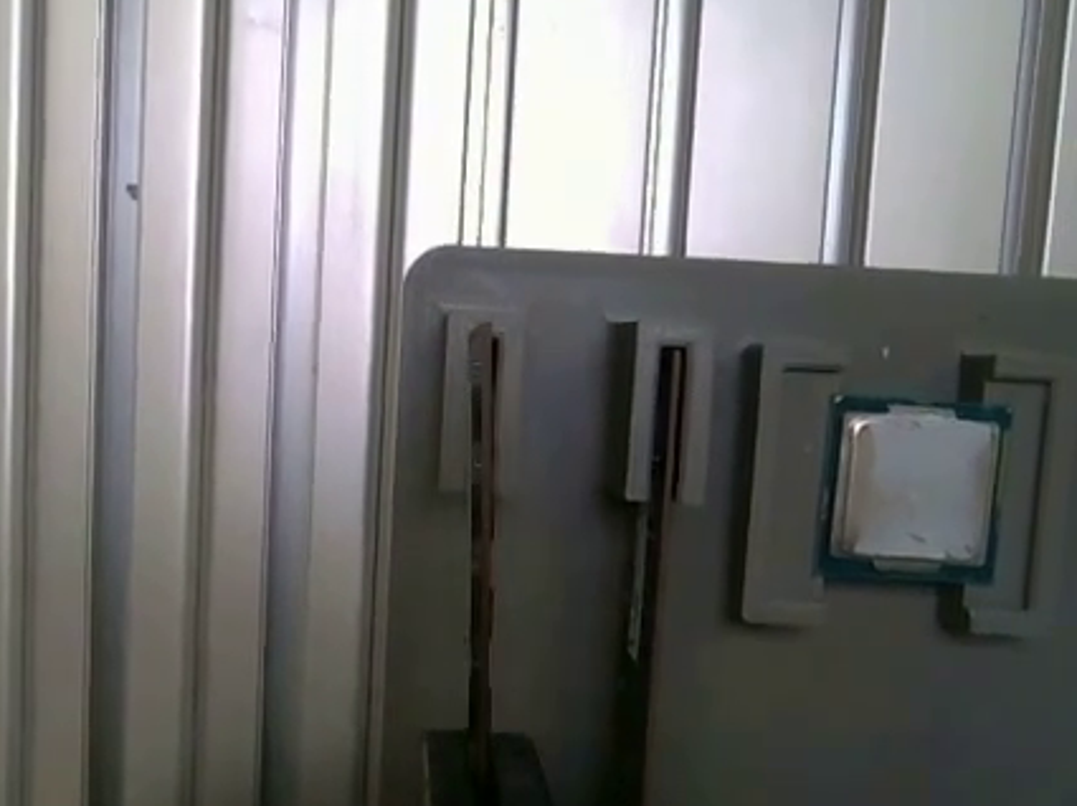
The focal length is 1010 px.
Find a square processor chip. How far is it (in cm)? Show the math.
Pixel: (913, 475)
Edge pixels: (910, 578), (919, 403)
Apparent size = sqrt((919 - 910)**2 + (578 - 403)**2) = 175 px
Physical size ~ 3.6 cm
Depth = focal length * physical size / apparent size = 1010 * 3.6 / 175 = 20.8 cm
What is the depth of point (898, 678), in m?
0.216
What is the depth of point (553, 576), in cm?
21.5
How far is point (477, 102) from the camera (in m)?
0.214
